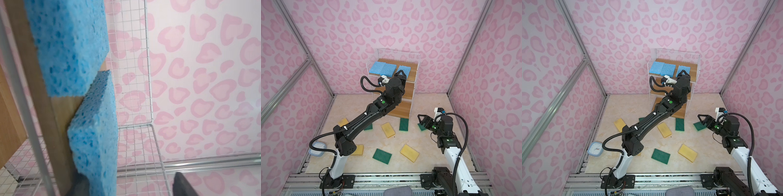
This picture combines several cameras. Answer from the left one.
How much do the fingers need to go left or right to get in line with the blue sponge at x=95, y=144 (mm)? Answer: 16 mm to the left, roughly.
